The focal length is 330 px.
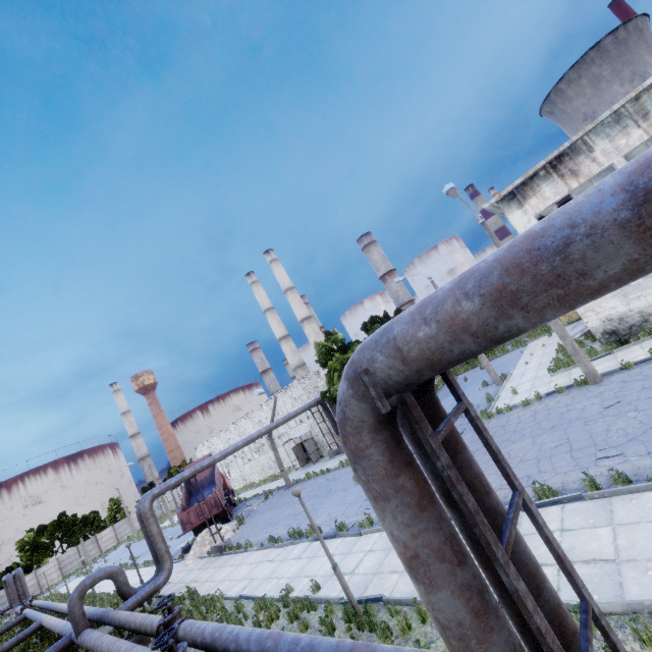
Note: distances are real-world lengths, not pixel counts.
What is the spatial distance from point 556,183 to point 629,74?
93.0 metres

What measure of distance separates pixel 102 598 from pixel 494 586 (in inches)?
1280

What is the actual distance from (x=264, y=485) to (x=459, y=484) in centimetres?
3778

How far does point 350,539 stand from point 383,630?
18.0ft

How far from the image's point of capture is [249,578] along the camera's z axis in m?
14.1

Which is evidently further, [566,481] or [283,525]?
[283,525]

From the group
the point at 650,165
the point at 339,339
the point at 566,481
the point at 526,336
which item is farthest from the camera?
the point at 526,336

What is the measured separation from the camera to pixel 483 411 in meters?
17.8

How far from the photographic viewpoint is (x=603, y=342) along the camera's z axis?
55.5 feet

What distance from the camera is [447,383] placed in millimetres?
3590

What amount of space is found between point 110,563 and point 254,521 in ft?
115

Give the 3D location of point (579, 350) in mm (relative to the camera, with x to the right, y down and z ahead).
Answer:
(10848, 1069, 13969)

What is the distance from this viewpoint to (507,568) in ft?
8.44

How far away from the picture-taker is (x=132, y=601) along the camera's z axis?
51.8 feet

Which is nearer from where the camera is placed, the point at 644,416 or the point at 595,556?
the point at 595,556

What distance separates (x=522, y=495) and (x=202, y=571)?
2159 centimetres

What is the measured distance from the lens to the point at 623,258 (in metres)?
1.69

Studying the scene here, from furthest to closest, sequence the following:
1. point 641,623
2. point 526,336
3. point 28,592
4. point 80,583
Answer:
point 28,592 > point 526,336 > point 80,583 > point 641,623

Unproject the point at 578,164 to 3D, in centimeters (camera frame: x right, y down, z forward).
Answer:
(1263, -809, 1633)

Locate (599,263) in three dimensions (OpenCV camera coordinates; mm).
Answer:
(1459, -334, 1738)

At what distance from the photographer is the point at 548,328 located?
3114cm

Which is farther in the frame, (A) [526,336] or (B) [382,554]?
(A) [526,336]

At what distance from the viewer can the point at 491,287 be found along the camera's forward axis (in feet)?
6.77
